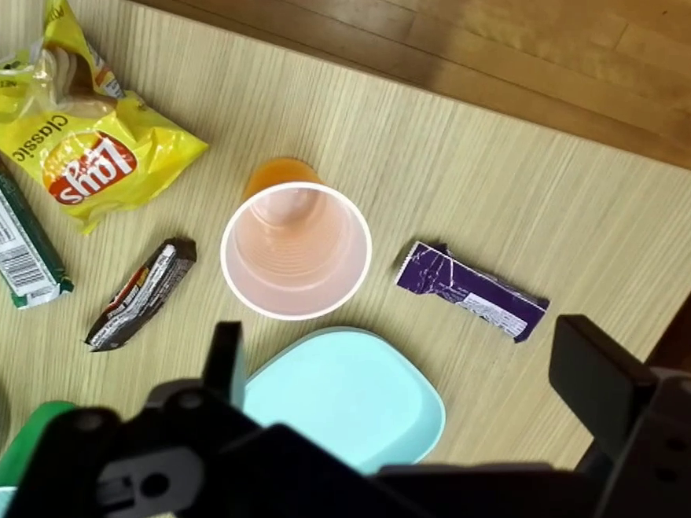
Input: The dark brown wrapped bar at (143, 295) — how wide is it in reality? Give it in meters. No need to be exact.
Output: 0.03 m
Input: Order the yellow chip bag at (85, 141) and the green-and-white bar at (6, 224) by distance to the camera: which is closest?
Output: The yellow chip bag, I think.
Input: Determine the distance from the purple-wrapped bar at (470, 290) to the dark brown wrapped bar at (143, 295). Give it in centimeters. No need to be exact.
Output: Just about 27 cm.
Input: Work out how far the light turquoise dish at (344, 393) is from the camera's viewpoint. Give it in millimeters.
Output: 542 mm.
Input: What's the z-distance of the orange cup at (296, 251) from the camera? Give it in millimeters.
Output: 426 mm, roughly.
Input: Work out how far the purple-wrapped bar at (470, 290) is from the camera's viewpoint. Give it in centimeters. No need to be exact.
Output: Maybe 48 cm.
